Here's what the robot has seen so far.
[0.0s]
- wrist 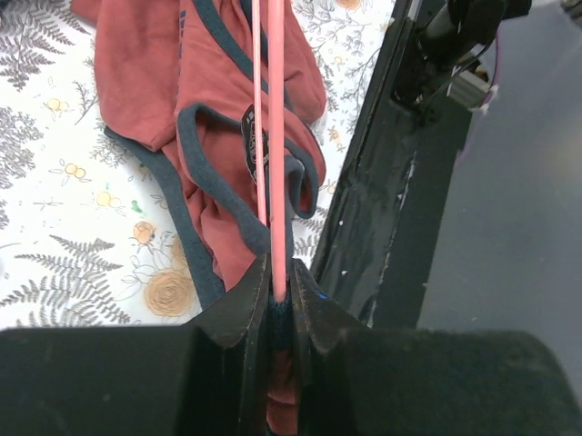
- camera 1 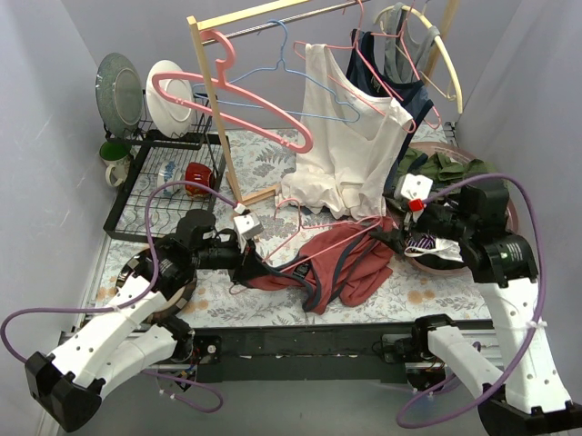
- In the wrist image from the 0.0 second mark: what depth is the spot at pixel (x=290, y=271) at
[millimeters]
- I'd estimate 125 millimeters.
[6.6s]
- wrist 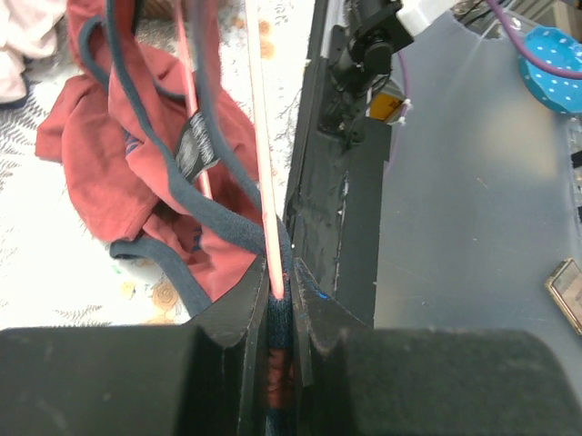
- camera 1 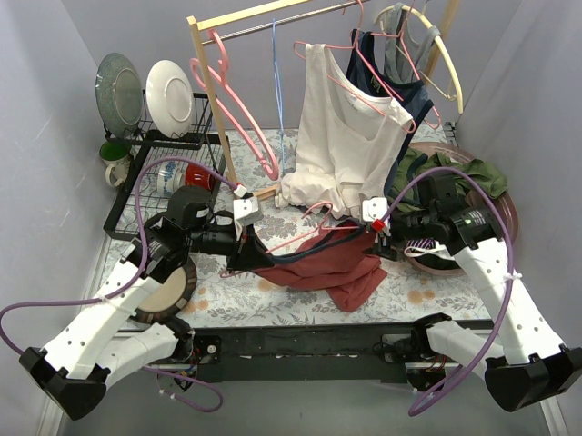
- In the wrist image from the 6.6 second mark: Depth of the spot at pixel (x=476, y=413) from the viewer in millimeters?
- 29 millimeters from the camera.
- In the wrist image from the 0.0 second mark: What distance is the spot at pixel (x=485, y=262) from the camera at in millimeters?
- It's about 421 millimeters away.
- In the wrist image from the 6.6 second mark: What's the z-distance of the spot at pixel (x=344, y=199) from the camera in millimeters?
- It's 476 millimeters away.
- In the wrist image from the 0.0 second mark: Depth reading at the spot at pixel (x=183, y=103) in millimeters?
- Close to 271 millimeters.
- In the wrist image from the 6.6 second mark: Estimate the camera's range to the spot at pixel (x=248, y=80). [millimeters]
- 489 millimeters.
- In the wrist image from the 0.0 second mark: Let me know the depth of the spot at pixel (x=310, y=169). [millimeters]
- It's 306 millimeters away.
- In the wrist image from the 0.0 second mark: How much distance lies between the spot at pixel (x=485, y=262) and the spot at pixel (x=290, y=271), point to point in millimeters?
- Roughly 382 millimeters.
